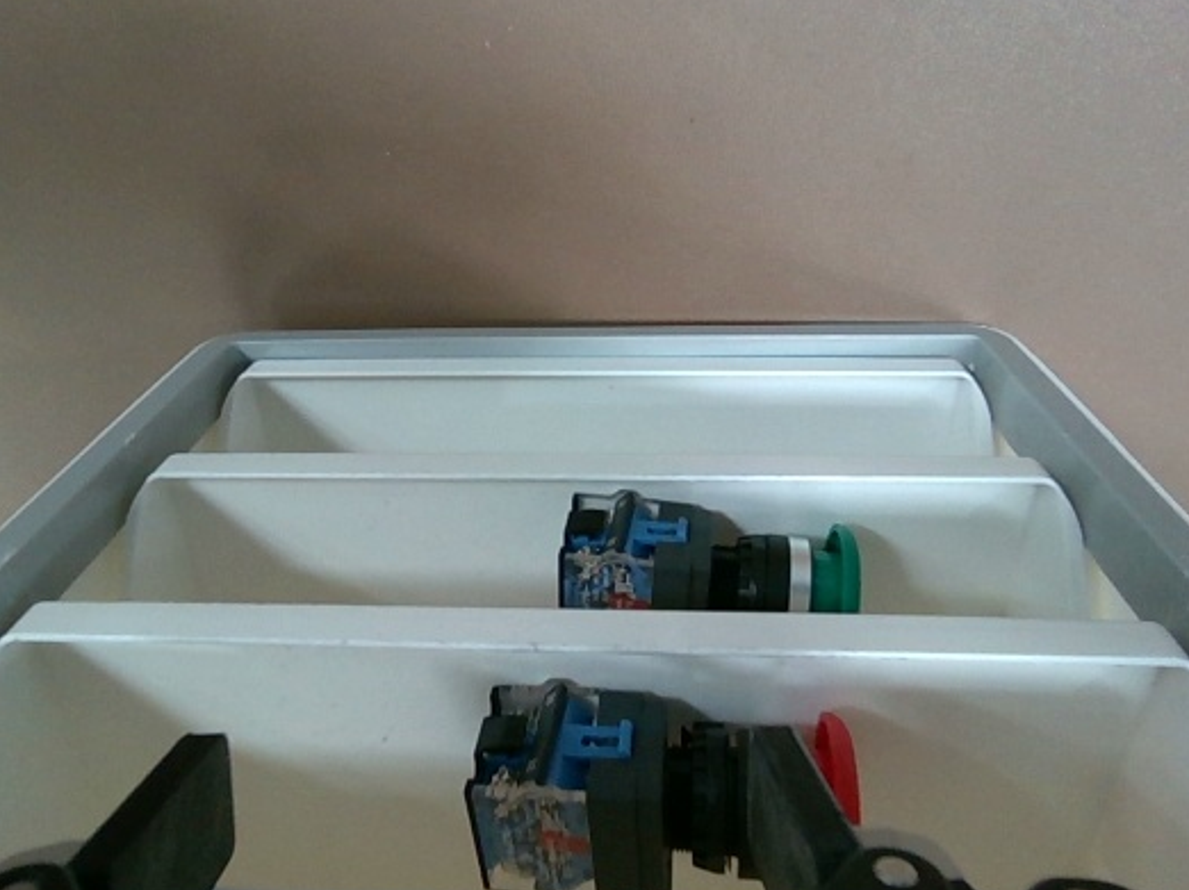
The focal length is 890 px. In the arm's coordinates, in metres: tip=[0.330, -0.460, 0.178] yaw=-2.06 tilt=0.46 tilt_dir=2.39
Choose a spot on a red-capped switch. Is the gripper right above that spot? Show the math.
Red-capped switch: at (602, 793)
Spot straight below the gripper: (496, 753)
Offset right in the picture ≈ 0.020 m
Offset up in the picture ≈ -0.016 m
Picture right, in the arm's axes = (cos(yaw), sin(yaw)) = (cos(-2.06), sin(-2.06)) = (-0.470, -0.883)
Picture up, in the arm's axes = (-sin(yaw), cos(yaw)) = (0.883, -0.470)
Move = offset right × picture right + offset up × picture up = 0.020 × (-0.470, -0.883) + (-0.016) × (0.883, -0.470) = (-0.024, -0.010) m
Target = tip + move = (0.330, -0.460) + (-0.024, -0.010) = (0.306, -0.470) m
Length of the move = √((-0.024)² + (-0.010)²) = 0.026 m
Lined up (within 0.02 m)? 0.026 ≥ 0.02, so no
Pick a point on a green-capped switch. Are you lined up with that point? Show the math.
Green-capped switch: at (704, 558)
Spot straight below the gripper: (496, 753)
Offset right in the picture ≈ 0.041 m
Offset up in the picture ≈ -0.011 m (as if seen from straight overhead; perspective puts the point's pixel above the landing spot)
Picture right, in the arm's axes = (cos(yaw), sin(yaw)) = (cos(-2.06), sin(-2.06)) = (-0.470, -0.883)
Picture up, in the arm's axes = (-sin(yaw), cos(yaw)) = (0.883, -0.470)
Move = offset right × picture right + offset up × picture up = 0.041 × (-0.470, -0.883) + (-0.011) × (0.883, -0.470) = (-0.029, -0.031) m
Target = tip + move = (0.330, -0.460) + (-0.029, -0.031) = (0.301, -0.491) m
Length of the move = √((-0.029)² + (-0.031)²) = 0.042 m
Lined up (within 0.02 m)? 0.042 ≥ 0.02, so no
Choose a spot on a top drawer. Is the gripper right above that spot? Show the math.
Top drawer: at (272, 706)
Spot straight below the gripper: (496, 753)
Offset right in the picture ≈ -0.057 m
Offset up in the picture ≈ -0.020 m (as if seen from straight overhead; perspective puts the point's pixel above the landing spot)
Picture right, in the arm's axes = (cos(yaw), sin(yaw)) = (cos(-2.06), sin(-2.06)) = (-0.470, -0.883)
Picture up, in the arm's axes = (-sin(yaw), cos(yaw)) = (0.883, -0.470)
Move = offset right × picture right + offset up × picture up = -0.057 × (-0.470, -0.883) + (-0.020) × (0.883, -0.470) = (0.009, 0.060) m
Target = tip + move = (0.330, -0.460) + (0.009, 0.060) = (0.339, -0.400) m
Length of the move = √(0.009² + 0.060²) = 0.061 m
Lined up (within 0.02 m)? 0.061 ≥ 0.02, so no
